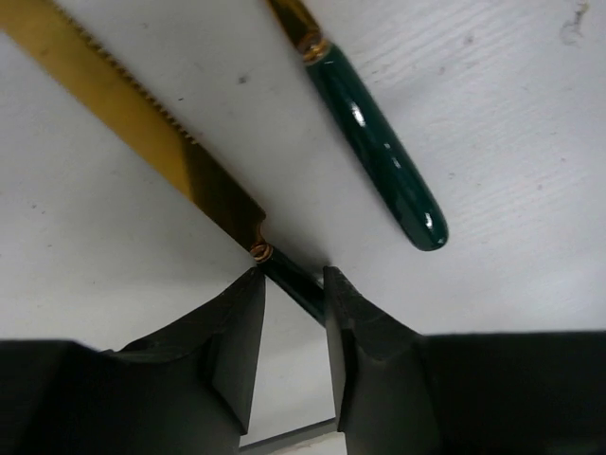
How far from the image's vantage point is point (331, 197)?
127 mm

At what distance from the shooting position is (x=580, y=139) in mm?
118

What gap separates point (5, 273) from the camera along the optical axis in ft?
0.457

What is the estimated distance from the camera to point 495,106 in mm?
108

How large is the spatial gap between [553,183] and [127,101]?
14.0 centimetres

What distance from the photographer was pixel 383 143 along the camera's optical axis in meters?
0.106

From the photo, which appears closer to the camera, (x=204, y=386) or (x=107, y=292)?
(x=204, y=386)

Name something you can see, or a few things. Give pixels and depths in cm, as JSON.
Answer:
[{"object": "gold serrated knife", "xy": [133, 113], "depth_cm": 10.1}]

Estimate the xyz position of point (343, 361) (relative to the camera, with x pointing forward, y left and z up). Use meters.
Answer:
(0.077, -0.008, -0.027)

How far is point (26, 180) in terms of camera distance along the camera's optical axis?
0.113 metres

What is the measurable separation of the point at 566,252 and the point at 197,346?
0.158 metres

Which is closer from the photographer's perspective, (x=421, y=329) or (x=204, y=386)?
(x=204, y=386)

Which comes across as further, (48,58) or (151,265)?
(151,265)

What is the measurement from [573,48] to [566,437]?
0.109m

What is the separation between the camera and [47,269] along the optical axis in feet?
0.458

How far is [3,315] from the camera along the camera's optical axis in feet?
0.510

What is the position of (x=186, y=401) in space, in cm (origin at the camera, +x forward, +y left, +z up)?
(5.9, 1.9, -2.7)
